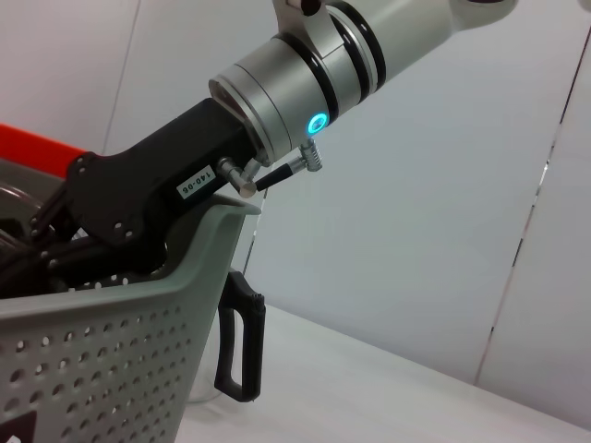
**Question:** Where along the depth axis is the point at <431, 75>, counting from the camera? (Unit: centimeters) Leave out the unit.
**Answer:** 82.9

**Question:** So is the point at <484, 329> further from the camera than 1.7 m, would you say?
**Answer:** no

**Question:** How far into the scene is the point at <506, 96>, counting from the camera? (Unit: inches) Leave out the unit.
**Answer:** 31.4

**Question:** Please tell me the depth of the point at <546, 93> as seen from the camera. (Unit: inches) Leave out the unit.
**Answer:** 30.8

